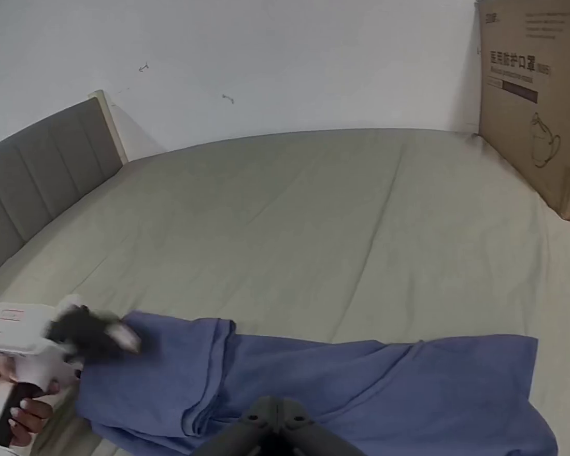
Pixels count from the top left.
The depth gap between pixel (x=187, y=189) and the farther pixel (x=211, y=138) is 438 mm.
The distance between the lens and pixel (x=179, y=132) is 1193 mm.
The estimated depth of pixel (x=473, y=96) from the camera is 874 mm.
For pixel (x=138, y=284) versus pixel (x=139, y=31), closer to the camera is pixel (x=138, y=284).
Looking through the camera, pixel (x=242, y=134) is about 1153 mm away.
